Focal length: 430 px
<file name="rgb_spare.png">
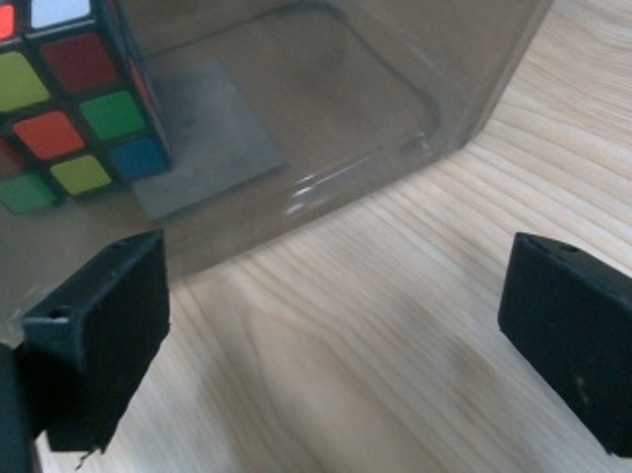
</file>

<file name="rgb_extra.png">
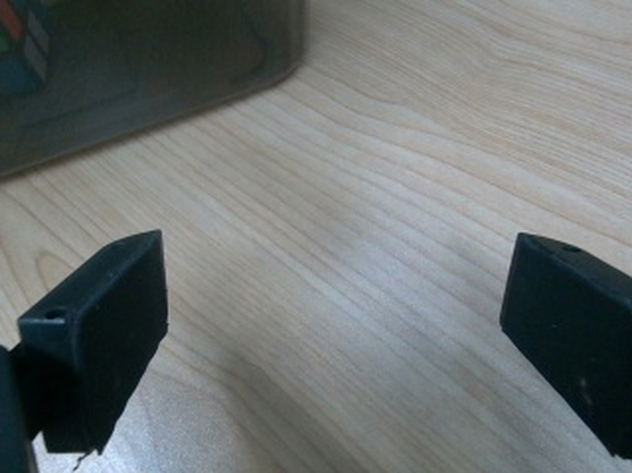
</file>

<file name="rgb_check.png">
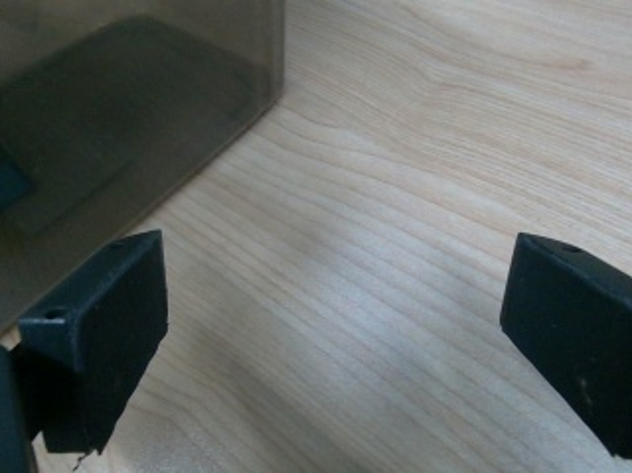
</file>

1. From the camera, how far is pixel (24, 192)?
Pixel (24, 192) is at a depth of 110 mm.
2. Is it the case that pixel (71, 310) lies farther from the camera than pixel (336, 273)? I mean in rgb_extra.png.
Nope.
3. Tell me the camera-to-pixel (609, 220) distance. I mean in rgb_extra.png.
The estimated depth of pixel (609, 220) from the camera is 136 mm.
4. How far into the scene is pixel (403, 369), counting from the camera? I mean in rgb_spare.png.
The distance between the lens and pixel (403, 369) is 114 mm.
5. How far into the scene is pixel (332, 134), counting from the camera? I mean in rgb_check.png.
Pixel (332, 134) is at a depth of 175 mm.
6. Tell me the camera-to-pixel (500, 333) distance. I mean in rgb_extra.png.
From the lens, pixel (500, 333) is about 119 mm away.
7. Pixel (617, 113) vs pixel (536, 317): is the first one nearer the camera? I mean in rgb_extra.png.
Nope.
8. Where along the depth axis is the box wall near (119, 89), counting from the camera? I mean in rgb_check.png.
From the lens, the box wall near (119, 89) is about 118 mm away.
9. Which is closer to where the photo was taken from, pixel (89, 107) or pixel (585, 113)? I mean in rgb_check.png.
Between pixel (585, 113) and pixel (89, 107), the nearer to the camera turns out to be pixel (89, 107).
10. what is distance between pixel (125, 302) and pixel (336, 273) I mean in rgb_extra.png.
distance from pixel (125, 302) to pixel (336, 273) is roughly 70 mm
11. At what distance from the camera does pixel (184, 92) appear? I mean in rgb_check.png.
The estimated depth of pixel (184, 92) from the camera is 138 mm.
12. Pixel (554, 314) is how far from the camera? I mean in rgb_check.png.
Pixel (554, 314) has a depth from the camera of 83 mm.
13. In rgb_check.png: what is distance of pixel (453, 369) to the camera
Relative to the camera, pixel (453, 369) sits at a depth of 122 mm.
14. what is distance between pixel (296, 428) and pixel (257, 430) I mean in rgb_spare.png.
The 3D distance between pixel (296, 428) and pixel (257, 430) comes to 10 mm.
